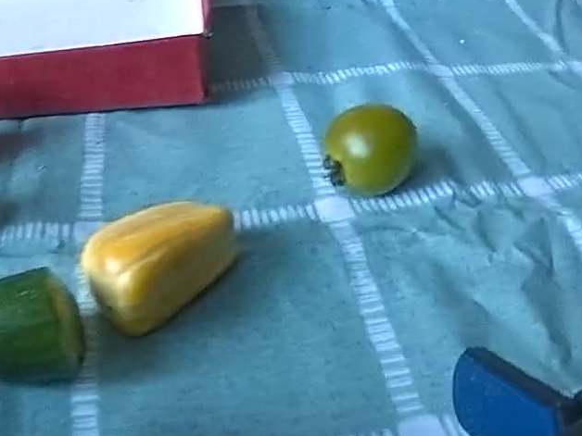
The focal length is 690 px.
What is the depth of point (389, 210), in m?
0.253
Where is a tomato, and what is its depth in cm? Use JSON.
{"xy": [372, 141], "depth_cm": 24.7}
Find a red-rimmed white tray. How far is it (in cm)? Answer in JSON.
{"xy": [78, 23], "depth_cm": 39.9}
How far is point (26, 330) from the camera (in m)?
0.178
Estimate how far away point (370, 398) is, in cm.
18.6
